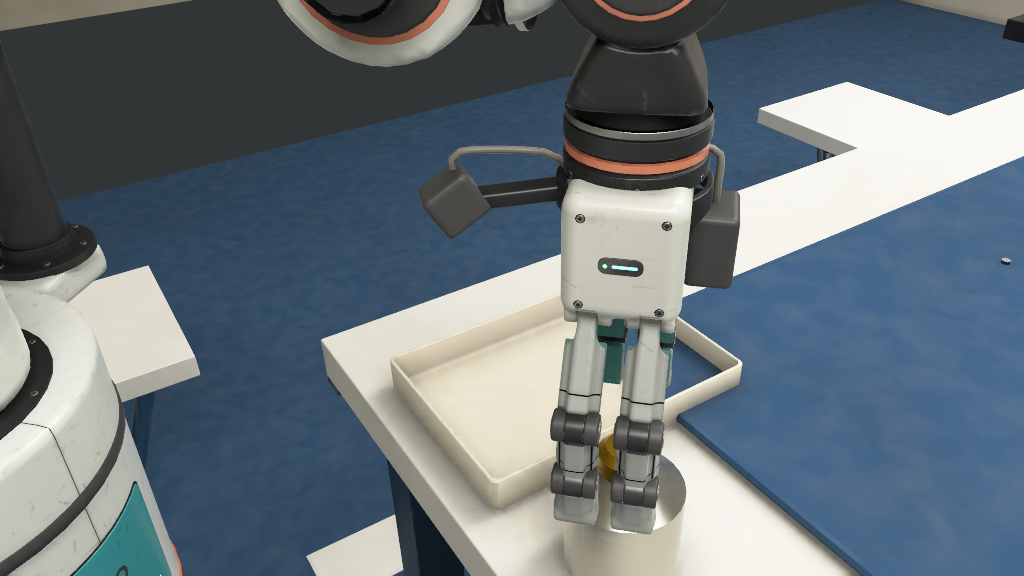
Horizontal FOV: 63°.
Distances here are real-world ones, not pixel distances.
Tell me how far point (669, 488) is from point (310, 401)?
1.483m

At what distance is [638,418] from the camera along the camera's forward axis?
1.200ft

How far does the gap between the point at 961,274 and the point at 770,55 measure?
3.267 metres

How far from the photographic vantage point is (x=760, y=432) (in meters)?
0.750

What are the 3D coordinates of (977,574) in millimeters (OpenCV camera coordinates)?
(343, 211, 618)

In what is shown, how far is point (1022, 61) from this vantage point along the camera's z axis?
3.793 metres

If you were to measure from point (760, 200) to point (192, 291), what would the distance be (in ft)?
5.716

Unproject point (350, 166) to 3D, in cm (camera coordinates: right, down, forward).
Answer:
(-58.5, -44.0, 303.9)

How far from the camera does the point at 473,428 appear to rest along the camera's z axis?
0.777m

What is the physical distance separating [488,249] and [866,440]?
1.836 meters

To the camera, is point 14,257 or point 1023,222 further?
point 1023,222

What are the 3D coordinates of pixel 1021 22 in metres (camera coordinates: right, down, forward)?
(1.545, -0.805, 2.546)

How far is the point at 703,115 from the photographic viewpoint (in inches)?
13.96

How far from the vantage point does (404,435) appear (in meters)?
0.776

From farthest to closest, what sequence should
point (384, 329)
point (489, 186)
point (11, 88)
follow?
point (384, 329), point (11, 88), point (489, 186)

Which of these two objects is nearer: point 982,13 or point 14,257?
point 14,257

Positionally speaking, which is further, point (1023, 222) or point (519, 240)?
point (519, 240)

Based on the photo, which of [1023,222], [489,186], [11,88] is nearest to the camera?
[489,186]

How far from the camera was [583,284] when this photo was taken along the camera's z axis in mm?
359

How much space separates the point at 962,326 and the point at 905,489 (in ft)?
0.876

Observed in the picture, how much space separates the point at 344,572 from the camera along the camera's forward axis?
1543 millimetres

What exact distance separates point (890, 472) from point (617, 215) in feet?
1.622

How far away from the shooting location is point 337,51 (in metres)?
0.330
